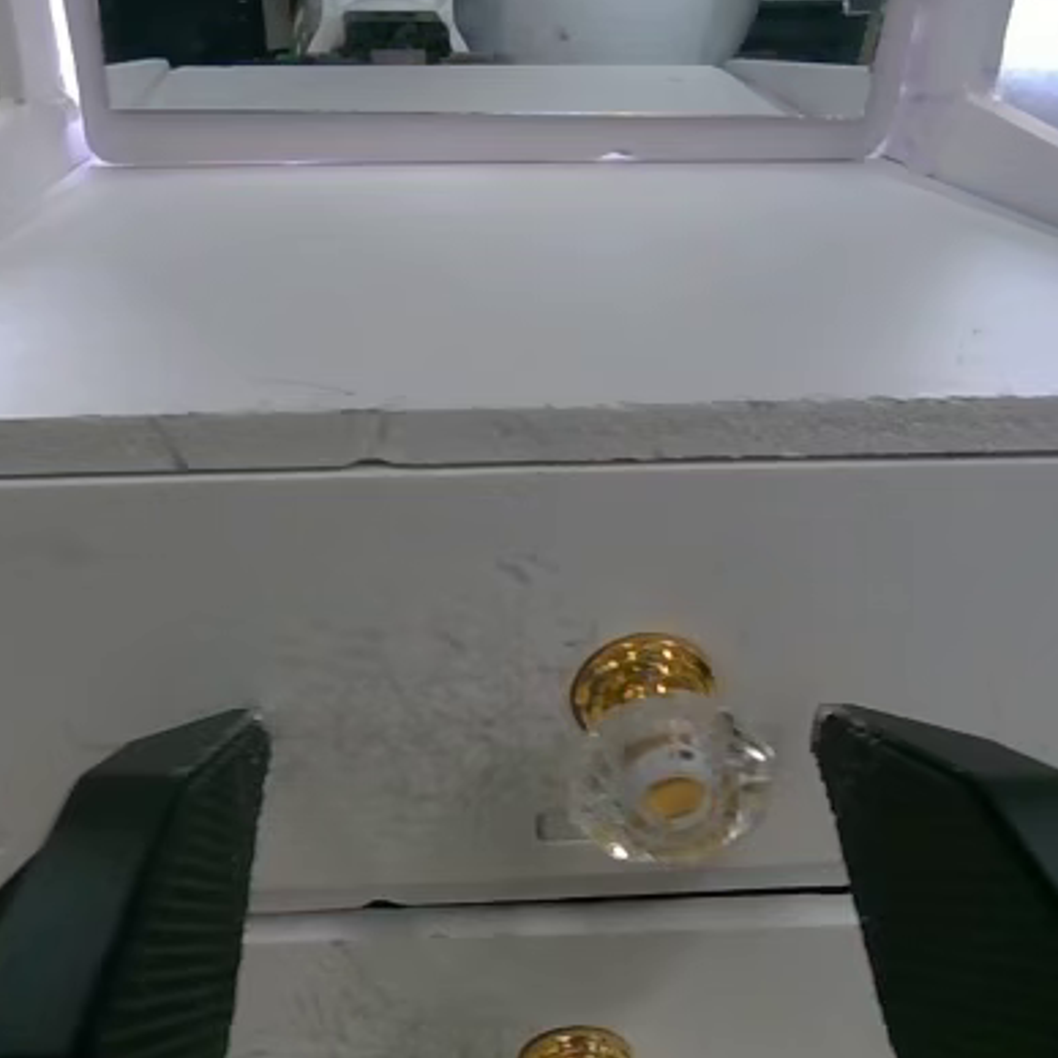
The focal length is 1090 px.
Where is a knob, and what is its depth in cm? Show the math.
Position in the image: (672, 781)
Opposite edges: (668, 863), (674, 636)
Apparent span = sqrt((674 - 668)^2 + (863 - 636)^2) = 227 px
Physical span: about 2.1 cm
Distance = focal length * physical span / apparent span = 1090 * 2.1 / 227 = 10.1 cm
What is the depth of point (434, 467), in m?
0.09
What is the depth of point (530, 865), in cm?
11.0
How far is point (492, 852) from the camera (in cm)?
10.9
